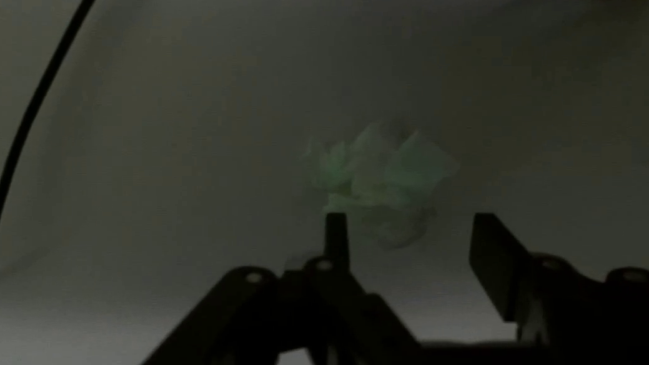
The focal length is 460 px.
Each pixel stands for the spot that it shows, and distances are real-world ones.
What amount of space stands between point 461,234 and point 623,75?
11.1 cm

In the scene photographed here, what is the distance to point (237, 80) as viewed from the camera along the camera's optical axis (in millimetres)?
196

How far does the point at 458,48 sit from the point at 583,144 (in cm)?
8.5

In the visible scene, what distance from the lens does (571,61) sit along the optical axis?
220mm

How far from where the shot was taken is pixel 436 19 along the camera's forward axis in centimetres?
20.3

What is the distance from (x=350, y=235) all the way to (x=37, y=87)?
144 millimetres

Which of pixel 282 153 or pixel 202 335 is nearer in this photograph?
pixel 202 335

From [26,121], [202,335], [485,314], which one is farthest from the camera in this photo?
[485,314]

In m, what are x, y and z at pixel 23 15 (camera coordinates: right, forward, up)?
(-0.114, 0.176, 0.063)

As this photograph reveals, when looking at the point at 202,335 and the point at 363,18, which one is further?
the point at 363,18

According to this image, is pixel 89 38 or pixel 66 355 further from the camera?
pixel 66 355

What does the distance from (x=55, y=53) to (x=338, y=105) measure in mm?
112

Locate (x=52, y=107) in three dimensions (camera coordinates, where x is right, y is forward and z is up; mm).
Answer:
(-110, 187, 30)

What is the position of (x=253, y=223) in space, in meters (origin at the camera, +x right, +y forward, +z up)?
(-0.033, 0.214, -0.019)

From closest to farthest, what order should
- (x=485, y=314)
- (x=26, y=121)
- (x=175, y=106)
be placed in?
(x=26, y=121) < (x=175, y=106) < (x=485, y=314)

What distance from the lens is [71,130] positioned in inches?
7.49

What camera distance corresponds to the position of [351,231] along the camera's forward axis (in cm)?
22.3

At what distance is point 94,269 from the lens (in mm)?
208

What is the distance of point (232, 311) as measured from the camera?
102mm

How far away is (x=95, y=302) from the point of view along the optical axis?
0.696 ft

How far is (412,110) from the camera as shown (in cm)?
21.2

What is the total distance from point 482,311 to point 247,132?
0.16 meters

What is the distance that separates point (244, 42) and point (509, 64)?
122 millimetres
